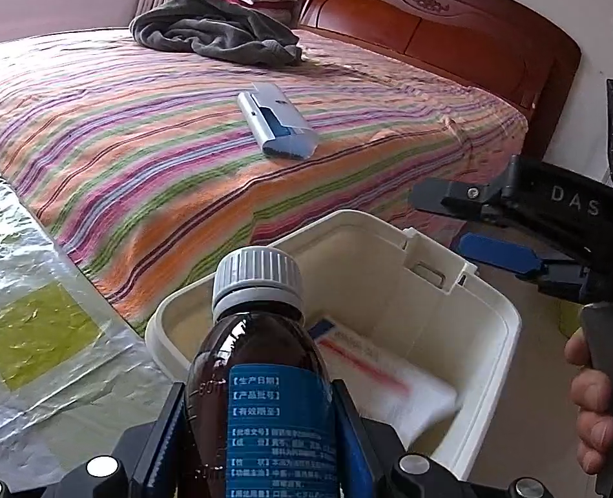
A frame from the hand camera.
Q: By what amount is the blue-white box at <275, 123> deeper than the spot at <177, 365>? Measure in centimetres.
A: Around 22.4 cm
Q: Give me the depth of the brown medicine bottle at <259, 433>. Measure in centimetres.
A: Around 8.1 cm
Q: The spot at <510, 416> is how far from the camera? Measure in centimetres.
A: Around 81.6 cm
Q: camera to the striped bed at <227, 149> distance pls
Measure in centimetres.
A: Around 36.7 cm
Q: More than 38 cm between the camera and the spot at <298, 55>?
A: Yes
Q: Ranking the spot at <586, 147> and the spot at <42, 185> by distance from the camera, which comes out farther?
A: The spot at <586, 147>
